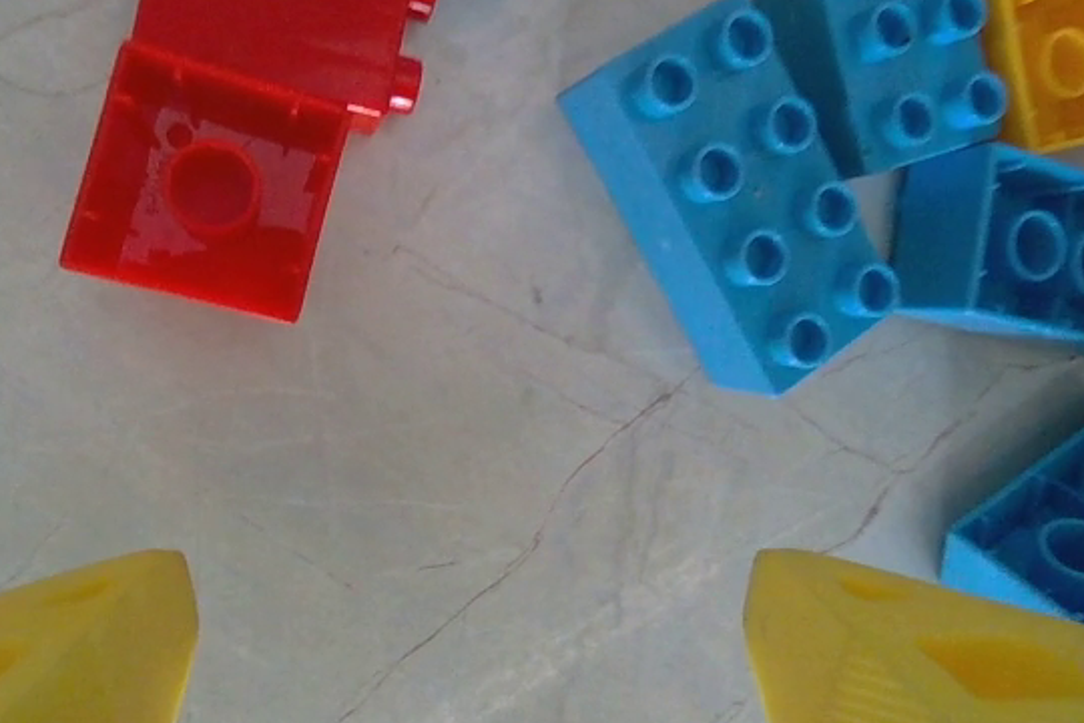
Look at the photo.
- longest extent of the blue brick at (739, 191): 6.1 centimeters
- the blue brick at (739, 191) width: 3.6 centimeters
- depth of the red brick at (245, 31): 11.5 centimeters
